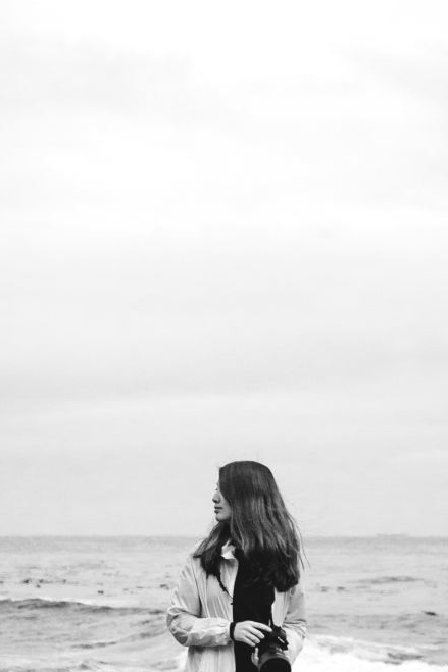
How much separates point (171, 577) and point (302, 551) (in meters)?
55.6

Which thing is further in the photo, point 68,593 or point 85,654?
point 68,593

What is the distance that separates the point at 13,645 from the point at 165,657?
494cm

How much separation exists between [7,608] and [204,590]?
31949 millimetres

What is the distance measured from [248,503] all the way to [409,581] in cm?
4909

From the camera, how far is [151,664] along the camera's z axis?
22104 millimetres

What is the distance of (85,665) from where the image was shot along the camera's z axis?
21.8m

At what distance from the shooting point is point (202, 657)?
4.45 metres

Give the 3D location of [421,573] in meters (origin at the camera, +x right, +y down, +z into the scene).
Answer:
(11.58, 13.98, 58.62)

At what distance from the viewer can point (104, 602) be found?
125 feet

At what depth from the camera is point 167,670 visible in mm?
21246

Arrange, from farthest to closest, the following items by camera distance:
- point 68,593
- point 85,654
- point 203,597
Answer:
point 68,593
point 85,654
point 203,597

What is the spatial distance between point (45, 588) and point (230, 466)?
43.5 metres

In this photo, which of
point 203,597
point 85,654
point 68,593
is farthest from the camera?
point 68,593

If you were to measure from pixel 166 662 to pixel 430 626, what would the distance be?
11.2m

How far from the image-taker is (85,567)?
71.0m

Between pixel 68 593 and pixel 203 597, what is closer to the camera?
pixel 203 597

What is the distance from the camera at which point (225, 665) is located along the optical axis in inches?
174

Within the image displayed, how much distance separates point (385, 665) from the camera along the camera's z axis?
21252mm

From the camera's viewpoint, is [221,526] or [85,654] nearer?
[221,526]

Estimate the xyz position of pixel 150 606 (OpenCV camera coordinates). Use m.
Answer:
(-2.68, 9.89, 36.57)

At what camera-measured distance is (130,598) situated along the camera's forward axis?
135 ft

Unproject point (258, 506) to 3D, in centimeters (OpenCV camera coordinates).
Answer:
(16, 78, 460)
